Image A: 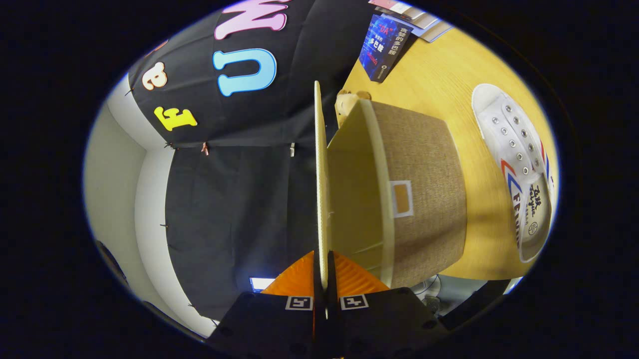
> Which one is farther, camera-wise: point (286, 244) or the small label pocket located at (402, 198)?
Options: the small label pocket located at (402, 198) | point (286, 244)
point (286, 244)
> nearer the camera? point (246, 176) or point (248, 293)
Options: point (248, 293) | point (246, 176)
point (248, 293)
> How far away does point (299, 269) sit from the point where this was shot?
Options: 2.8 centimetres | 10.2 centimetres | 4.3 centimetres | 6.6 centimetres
10.2 centimetres
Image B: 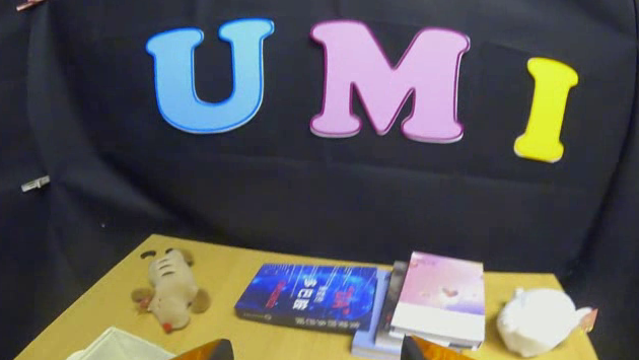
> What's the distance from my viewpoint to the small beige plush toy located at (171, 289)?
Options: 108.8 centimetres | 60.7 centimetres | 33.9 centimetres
60.7 centimetres
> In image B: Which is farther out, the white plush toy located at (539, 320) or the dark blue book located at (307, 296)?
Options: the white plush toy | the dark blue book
the dark blue book
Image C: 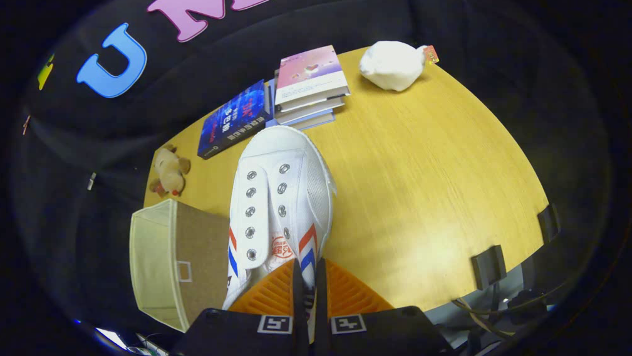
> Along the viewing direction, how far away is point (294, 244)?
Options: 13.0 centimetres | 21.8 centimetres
13.0 centimetres
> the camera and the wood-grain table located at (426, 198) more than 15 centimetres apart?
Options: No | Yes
Yes
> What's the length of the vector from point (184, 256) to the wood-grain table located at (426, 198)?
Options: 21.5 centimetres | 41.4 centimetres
41.4 centimetres
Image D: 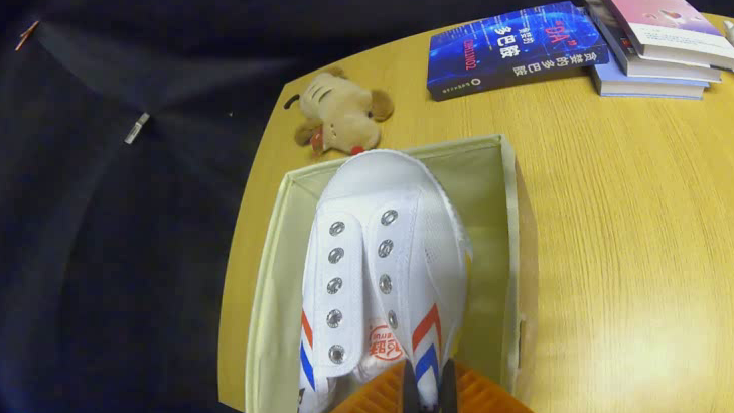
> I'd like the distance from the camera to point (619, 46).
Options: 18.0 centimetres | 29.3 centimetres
29.3 centimetres
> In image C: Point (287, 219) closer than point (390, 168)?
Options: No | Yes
Yes
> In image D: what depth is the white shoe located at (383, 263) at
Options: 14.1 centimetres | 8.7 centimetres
14.1 centimetres
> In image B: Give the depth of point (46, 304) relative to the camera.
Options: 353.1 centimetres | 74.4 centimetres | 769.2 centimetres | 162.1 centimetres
74.4 centimetres
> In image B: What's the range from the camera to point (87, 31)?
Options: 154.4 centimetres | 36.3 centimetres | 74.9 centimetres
74.9 centimetres
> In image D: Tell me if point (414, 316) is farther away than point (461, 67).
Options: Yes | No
No
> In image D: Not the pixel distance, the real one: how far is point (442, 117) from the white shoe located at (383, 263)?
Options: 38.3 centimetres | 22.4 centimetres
38.3 centimetres
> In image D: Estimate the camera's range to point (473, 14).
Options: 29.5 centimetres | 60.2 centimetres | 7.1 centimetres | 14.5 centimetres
60.2 centimetres
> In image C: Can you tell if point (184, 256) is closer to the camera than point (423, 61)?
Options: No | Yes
Yes
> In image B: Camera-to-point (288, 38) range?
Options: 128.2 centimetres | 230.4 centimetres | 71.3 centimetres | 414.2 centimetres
71.3 centimetres
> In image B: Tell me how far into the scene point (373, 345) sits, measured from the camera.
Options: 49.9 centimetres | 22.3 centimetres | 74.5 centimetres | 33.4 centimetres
49.9 centimetres
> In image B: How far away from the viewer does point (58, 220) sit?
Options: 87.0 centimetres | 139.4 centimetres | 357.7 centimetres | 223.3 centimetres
87.0 centimetres
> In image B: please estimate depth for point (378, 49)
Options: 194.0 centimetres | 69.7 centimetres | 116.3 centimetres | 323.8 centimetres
69.7 centimetres
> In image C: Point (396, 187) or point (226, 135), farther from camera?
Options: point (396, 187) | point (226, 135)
point (226, 135)
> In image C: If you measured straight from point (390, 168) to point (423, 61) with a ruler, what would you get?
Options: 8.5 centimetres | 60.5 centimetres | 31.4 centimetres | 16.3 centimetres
31.4 centimetres
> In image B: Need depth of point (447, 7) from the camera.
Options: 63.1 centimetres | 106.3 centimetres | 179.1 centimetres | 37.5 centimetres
63.1 centimetres
